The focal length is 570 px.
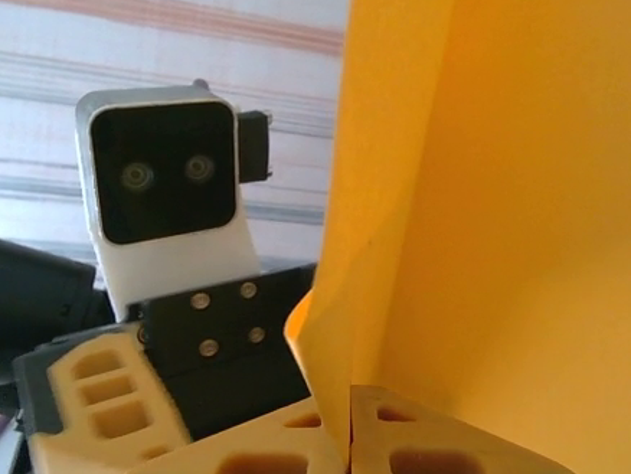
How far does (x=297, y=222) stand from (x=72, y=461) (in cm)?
63.5

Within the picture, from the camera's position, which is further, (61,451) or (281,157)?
(281,157)

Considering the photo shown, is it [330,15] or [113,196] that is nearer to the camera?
[113,196]

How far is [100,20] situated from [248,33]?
0.545 ft

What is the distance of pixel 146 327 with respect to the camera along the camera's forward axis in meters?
0.170

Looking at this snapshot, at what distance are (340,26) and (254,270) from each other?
0.571 metres

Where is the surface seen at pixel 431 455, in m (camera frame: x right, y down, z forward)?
(0.015, 0.028, 0.072)

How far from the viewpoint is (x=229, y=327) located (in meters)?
0.178

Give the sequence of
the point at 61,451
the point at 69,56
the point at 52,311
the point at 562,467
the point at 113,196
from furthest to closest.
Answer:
the point at 69,56
the point at 52,311
the point at 113,196
the point at 61,451
the point at 562,467

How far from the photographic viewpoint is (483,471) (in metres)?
0.067

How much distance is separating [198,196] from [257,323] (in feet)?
0.144

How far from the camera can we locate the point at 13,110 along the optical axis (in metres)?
0.645

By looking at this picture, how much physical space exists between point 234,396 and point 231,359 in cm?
1.1

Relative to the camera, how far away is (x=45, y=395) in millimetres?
128

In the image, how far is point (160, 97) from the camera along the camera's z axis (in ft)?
0.536

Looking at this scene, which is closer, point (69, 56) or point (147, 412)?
point (147, 412)

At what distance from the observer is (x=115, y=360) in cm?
14.2

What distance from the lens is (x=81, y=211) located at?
2.249 feet

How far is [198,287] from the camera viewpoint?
6.86 inches

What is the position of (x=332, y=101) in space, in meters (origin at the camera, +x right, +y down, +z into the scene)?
(0.021, -0.172, 0.711)

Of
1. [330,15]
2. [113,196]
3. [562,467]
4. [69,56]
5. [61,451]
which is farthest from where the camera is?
[330,15]

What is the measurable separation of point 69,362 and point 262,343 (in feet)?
0.203

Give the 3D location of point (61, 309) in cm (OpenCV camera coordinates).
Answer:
(-9.9, 2.8, 22.7)
